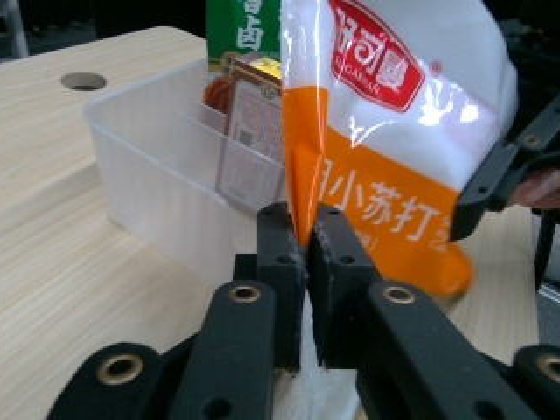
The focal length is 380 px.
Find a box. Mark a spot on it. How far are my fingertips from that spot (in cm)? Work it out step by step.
Where the fingertips would meet: pixel (296, 235), depth ≈ 11.4 cm
Box: pixel (161, 144), depth ≈ 32.2 cm
Ahead = object depth - fingertip depth = 32.2 - 11.4 = 20.8 cm
Right of the fingertips ≈ -9.7 cm
Down from the fingertips ≈ -6.3 cm
Straight-line distance = sqrt(ahead^2 + right^2 + down^2) = sqrt(20.8^2 + (-9.7)^2 + (-6.3)^2) = 23.8 cm
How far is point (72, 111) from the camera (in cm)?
38.9
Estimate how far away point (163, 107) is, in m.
0.305
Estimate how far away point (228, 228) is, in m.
0.214
